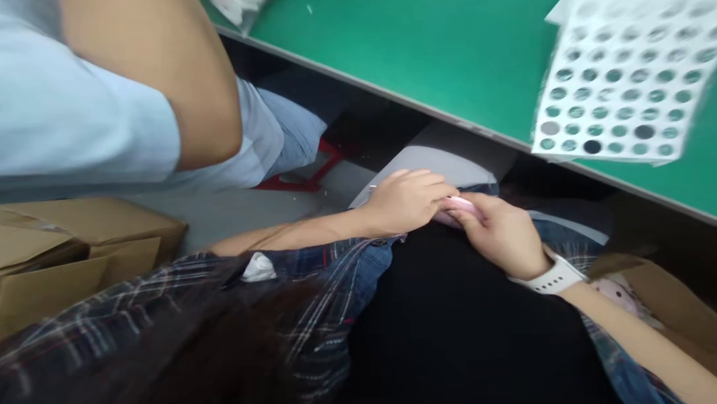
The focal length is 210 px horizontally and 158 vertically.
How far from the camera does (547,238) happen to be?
353 millimetres

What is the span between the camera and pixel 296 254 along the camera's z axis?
18.8 centimetres

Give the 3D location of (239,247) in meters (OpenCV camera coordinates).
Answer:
(-0.138, 0.069, 0.262)

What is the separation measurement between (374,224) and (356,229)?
0.02 metres

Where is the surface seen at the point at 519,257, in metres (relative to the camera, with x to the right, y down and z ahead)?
(0.165, 0.075, 0.206)

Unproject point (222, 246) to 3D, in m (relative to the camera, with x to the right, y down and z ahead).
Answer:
(-0.163, 0.068, 0.270)

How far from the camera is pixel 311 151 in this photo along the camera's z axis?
17.67 inches

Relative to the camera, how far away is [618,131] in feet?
0.53

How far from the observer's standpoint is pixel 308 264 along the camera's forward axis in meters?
0.17

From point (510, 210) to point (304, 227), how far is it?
23.9 centimetres

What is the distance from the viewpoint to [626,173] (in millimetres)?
168

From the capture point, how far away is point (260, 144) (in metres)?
0.36

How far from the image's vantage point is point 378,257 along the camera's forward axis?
159 mm

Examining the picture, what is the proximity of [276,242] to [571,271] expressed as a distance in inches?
12.00

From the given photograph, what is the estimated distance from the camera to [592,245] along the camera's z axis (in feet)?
1.13
